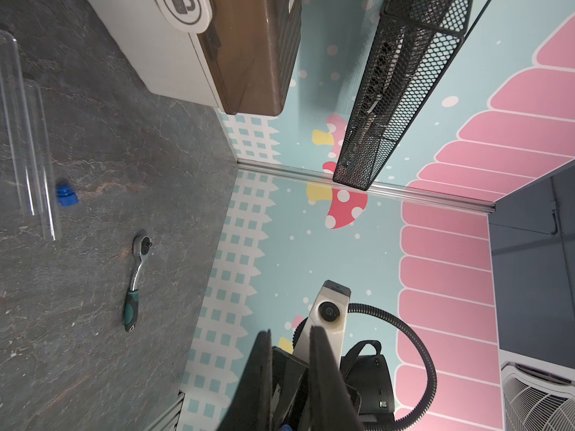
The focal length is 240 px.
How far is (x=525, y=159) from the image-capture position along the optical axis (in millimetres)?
643

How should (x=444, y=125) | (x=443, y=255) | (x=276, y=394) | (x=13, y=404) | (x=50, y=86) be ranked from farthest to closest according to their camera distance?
1. (x=443, y=255)
2. (x=444, y=125)
3. (x=13, y=404)
4. (x=50, y=86)
5. (x=276, y=394)

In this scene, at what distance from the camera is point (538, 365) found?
1782 mm

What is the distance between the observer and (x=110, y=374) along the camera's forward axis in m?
0.405

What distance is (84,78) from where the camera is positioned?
273 millimetres

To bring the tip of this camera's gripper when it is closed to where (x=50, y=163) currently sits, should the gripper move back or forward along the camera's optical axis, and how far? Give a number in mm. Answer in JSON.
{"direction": "forward", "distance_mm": 152}

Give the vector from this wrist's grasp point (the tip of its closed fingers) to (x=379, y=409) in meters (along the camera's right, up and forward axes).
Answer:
(0.111, -0.172, 0.201)

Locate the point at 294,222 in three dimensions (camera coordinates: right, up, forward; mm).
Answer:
(27, -21, 884)

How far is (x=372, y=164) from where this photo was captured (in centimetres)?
45.4

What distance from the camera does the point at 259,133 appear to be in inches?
29.73

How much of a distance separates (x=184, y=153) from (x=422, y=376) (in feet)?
2.898

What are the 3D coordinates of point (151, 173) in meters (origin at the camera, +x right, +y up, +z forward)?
(-0.237, 0.069, 0.416)

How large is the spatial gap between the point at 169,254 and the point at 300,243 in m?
0.452

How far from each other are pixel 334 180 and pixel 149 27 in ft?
1.370

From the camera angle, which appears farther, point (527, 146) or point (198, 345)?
point (198, 345)

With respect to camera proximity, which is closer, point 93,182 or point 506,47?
point 93,182

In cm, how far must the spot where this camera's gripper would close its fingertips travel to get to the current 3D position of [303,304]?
74.5

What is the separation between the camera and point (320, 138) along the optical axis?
0.720 m

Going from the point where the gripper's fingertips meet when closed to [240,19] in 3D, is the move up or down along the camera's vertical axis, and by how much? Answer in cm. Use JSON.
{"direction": "up", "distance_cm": 22.9}

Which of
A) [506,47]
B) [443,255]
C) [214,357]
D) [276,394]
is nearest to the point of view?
[276,394]

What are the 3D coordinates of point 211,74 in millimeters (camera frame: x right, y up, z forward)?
(-93, 163, 291)

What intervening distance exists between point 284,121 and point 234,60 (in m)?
0.413

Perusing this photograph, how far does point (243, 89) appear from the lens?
1.028ft

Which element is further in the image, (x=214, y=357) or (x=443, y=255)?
(x=443, y=255)

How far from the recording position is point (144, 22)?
252 mm

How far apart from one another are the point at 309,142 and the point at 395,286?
0.530 m

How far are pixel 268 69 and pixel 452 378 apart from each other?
0.926m
